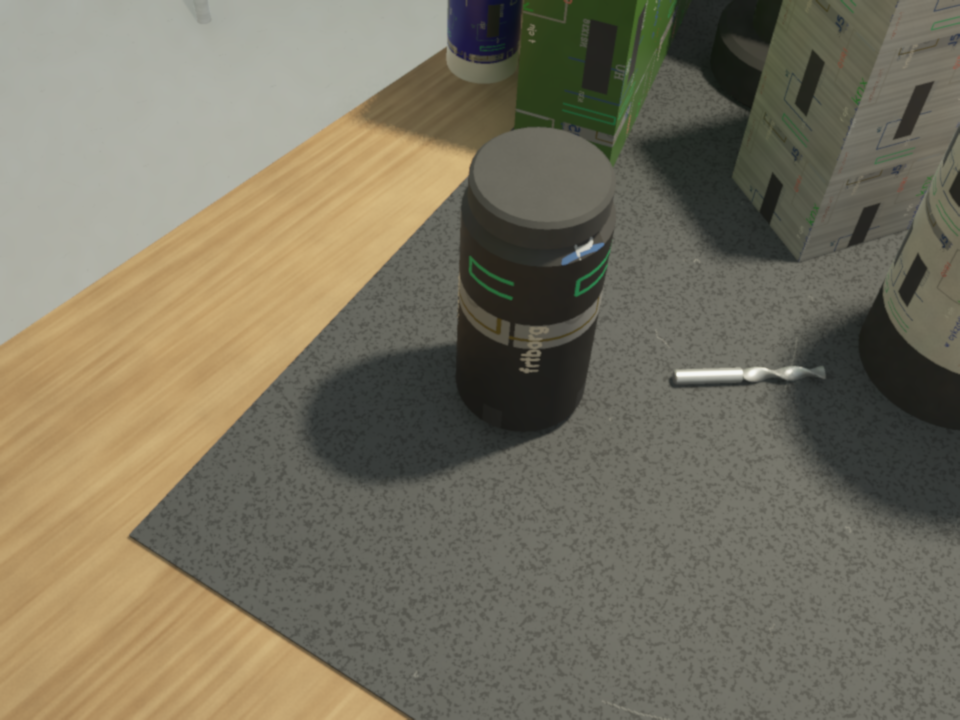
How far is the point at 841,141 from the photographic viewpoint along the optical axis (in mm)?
540

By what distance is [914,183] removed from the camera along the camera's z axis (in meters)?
0.590

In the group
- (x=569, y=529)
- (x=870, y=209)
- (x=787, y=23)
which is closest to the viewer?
(x=569, y=529)

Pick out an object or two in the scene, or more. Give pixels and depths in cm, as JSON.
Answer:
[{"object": "jar", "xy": [531, 275], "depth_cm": 43.6}]

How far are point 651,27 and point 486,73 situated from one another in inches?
4.60

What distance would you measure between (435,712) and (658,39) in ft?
1.357

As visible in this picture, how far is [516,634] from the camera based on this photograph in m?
0.466

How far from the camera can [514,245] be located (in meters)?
0.432

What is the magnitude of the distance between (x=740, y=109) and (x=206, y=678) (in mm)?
458

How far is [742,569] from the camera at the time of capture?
1.603ft

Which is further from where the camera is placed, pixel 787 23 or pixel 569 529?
pixel 787 23

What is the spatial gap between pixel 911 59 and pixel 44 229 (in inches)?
59.54

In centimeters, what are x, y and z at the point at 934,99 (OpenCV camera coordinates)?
(22.2, -12.7, 54.0)

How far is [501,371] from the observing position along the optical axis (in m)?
0.489

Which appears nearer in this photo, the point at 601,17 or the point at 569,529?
the point at 569,529

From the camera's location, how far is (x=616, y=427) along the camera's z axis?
53.3cm

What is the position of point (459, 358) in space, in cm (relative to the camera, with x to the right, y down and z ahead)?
(-1.0, -0.1, 51.5)

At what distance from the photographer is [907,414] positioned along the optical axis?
54.4 cm
